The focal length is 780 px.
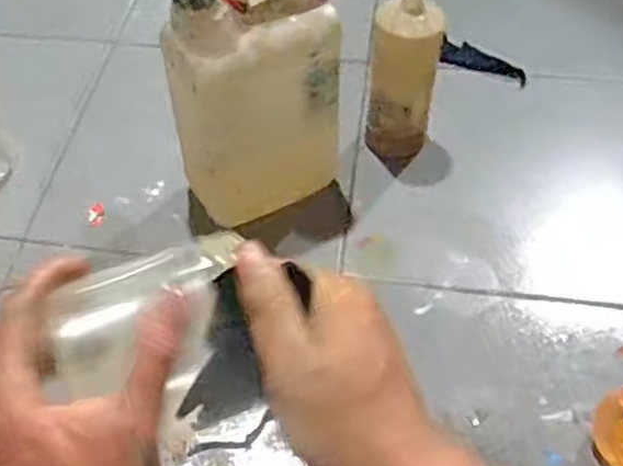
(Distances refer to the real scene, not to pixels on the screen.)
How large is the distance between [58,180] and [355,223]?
40.3 cm

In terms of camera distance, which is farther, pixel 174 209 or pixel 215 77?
pixel 174 209

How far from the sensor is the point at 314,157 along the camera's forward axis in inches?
36.65

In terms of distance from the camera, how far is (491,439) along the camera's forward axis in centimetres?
79.1

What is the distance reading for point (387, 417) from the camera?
0.322 meters

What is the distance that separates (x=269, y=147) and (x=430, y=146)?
243mm

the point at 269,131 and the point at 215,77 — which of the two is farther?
the point at 269,131

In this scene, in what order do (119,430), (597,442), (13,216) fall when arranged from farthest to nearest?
(13,216) → (597,442) → (119,430)

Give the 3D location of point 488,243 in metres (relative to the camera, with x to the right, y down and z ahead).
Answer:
(0.239, 0.014, 1.072)

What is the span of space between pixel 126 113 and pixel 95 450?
851 mm

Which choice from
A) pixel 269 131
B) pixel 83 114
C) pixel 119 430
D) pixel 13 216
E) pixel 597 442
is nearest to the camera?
pixel 119 430

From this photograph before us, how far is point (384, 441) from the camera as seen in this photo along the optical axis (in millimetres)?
320

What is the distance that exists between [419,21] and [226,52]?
265 millimetres

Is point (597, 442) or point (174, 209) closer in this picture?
point (597, 442)

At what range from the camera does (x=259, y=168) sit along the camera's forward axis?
0.906 meters

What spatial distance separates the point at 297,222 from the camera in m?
0.970

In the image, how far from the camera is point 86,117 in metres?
1.110

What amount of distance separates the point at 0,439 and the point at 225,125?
22.03 inches

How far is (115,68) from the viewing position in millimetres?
1132

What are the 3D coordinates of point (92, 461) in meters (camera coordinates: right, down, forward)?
(-0.088, 0.092, 0.314)

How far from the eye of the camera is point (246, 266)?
352 millimetres

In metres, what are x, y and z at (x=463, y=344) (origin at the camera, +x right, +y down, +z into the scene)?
(0.166, 0.123, 0.874)

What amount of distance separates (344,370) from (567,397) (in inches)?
22.52
